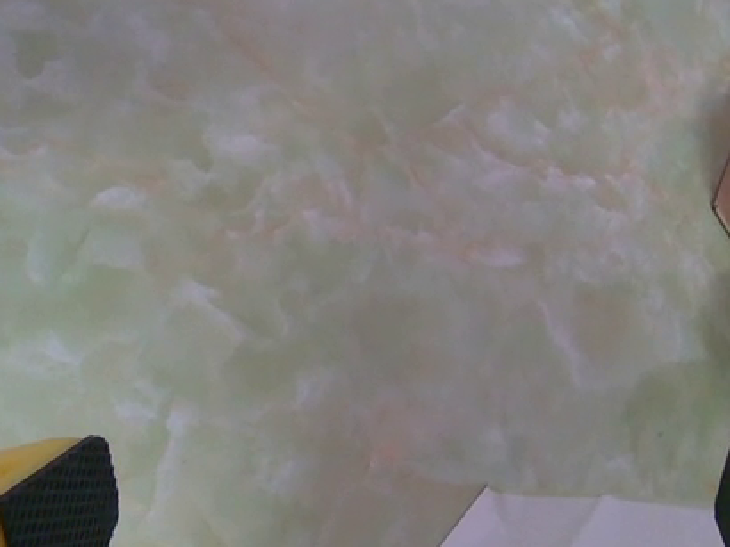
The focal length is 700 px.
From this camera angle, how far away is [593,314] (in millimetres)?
308

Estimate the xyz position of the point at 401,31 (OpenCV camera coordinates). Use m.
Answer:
(0.014, -0.095, 0.268)

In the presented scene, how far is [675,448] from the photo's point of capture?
1.076 feet

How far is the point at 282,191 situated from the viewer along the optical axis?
0.23 metres

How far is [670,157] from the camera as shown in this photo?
1.208ft

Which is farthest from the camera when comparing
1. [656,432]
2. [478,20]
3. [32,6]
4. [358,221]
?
[656,432]

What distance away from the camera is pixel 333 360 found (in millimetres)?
229

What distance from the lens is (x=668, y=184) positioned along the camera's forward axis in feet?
1.19

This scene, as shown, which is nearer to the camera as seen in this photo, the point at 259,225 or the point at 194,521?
the point at 194,521

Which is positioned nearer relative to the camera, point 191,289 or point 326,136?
point 191,289

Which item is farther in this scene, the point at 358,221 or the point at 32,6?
the point at 358,221

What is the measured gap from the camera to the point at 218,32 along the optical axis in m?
0.22

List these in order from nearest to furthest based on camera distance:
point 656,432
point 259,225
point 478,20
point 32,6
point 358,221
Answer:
point 32,6
point 259,225
point 358,221
point 478,20
point 656,432

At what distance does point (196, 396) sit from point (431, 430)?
8.6cm

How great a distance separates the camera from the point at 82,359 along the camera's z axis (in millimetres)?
187

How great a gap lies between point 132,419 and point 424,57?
0.562 feet

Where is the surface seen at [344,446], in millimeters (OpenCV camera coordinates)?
(-6, 54, 227)

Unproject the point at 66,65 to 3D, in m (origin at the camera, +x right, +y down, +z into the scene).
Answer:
(-0.083, -0.058, 0.194)

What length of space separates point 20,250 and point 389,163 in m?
0.12

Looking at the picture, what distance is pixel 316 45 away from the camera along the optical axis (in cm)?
24.4

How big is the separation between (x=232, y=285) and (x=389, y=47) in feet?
0.37

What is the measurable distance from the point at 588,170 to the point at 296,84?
156 millimetres

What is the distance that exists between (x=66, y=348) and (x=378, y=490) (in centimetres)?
10.6
